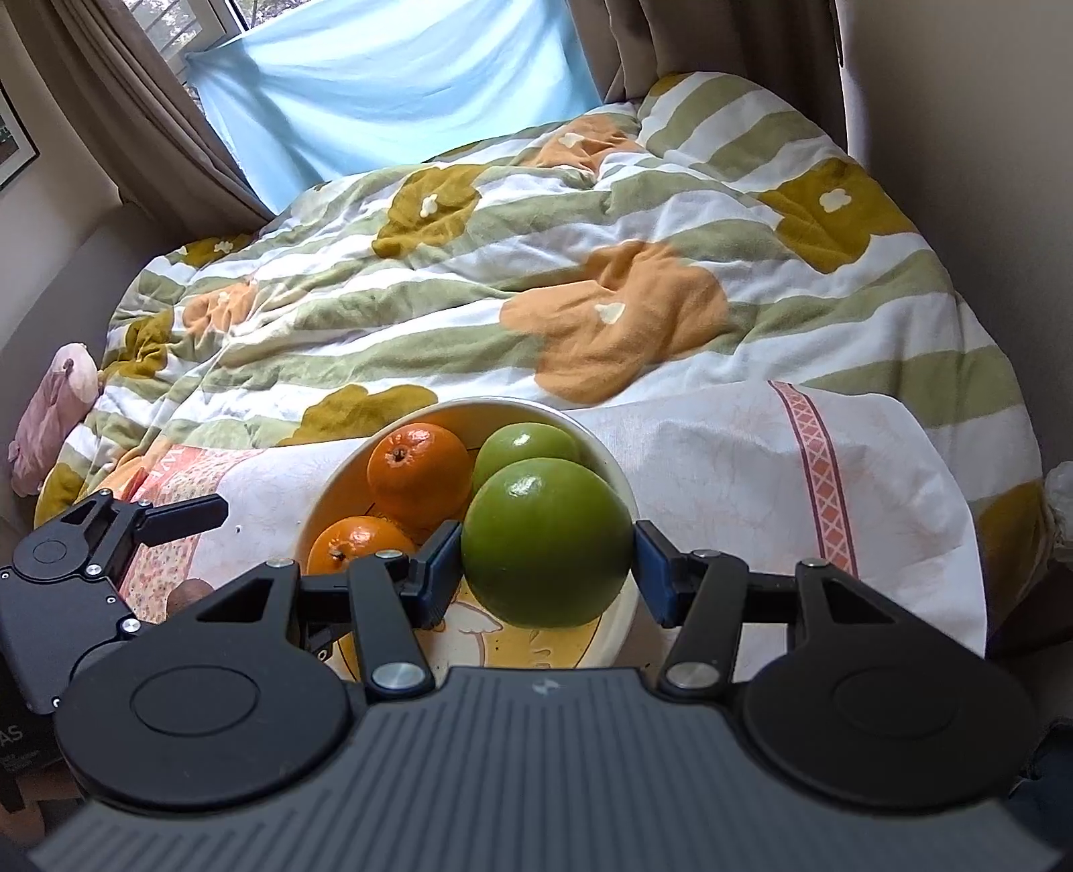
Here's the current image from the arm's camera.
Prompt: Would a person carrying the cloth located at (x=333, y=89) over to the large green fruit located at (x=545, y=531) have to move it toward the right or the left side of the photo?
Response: right

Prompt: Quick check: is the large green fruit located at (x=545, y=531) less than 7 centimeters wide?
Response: yes

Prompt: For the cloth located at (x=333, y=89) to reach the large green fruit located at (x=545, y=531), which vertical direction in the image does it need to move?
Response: down

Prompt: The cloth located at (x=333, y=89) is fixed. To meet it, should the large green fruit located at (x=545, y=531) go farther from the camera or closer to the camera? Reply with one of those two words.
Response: farther

